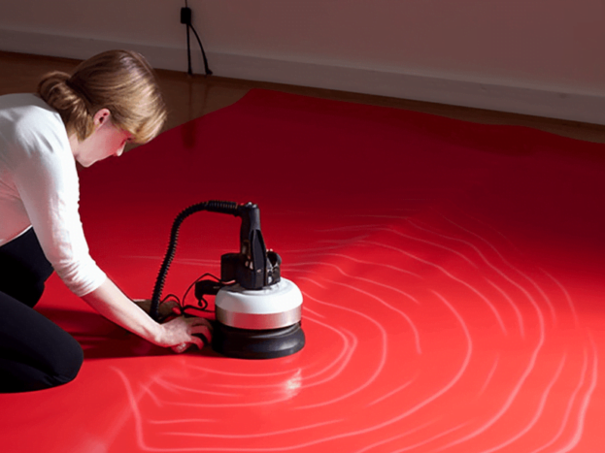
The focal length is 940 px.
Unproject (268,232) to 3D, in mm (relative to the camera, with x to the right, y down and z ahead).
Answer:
(-109, 19, 2995)

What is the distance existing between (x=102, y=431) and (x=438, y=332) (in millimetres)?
904

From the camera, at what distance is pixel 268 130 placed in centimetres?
407

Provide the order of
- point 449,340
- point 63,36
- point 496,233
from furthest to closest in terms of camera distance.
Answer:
point 63,36, point 496,233, point 449,340

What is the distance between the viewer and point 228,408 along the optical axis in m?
2.01

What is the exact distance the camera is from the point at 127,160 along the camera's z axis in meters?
3.66

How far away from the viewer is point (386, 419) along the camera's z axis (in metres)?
1.99

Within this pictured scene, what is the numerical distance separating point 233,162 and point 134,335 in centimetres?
143

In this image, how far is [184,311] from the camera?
2415 mm

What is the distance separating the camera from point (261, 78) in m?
5.00

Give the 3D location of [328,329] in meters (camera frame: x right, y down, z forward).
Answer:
(0.07, 0.26, 2.37)

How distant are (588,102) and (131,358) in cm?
292

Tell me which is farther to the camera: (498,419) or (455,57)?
(455,57)

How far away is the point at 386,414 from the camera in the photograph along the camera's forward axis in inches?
79.0

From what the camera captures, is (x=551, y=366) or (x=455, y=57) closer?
(x=551, y=366)

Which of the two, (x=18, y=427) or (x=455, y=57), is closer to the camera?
(x=18, y=427)

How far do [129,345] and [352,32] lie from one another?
9.43ft

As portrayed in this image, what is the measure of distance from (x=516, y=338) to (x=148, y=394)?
928 mm

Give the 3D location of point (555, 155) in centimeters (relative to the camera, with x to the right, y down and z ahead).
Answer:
(101, -28, 381)

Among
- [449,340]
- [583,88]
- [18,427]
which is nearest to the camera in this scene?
[18,427]

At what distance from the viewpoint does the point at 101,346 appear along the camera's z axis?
2252mm

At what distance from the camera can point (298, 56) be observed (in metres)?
4.92

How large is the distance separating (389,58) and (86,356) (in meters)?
2.94
